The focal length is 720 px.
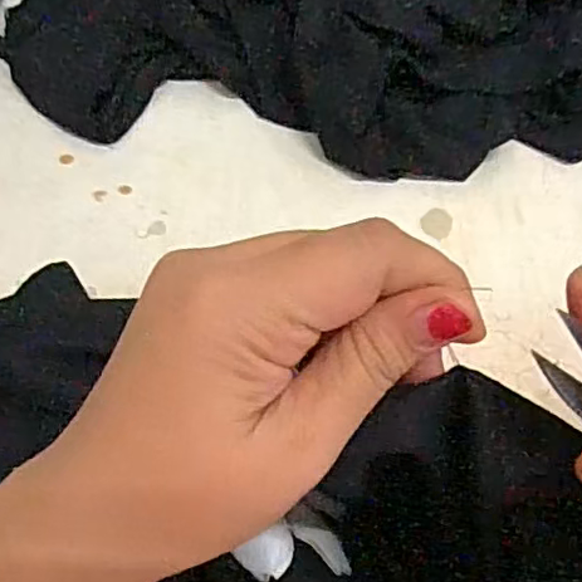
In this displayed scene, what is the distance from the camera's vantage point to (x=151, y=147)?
0.57 metres

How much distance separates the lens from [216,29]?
616 mm

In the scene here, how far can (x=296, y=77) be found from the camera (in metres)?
0.58

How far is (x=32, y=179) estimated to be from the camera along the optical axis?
55.0cm

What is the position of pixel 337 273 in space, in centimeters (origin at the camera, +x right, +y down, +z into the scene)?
(1.0, -0.3, 16.5)

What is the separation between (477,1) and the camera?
606 millimetres

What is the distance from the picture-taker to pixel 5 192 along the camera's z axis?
0.54 meters

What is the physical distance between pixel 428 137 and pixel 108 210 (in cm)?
24.0

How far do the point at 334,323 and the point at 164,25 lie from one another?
0.52 metres

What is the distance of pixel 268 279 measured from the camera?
0.16 m

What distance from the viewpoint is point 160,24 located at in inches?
24.53

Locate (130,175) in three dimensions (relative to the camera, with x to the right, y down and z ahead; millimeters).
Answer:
(-122, -81, 555)

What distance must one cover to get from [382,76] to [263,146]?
9.7 centimetres

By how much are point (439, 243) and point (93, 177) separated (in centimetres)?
25.8

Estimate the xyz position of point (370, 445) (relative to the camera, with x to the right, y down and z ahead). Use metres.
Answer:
(0.037, 0.074, 0.332)

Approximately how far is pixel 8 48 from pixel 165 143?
0.17 metres

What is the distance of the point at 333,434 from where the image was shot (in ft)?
0.56
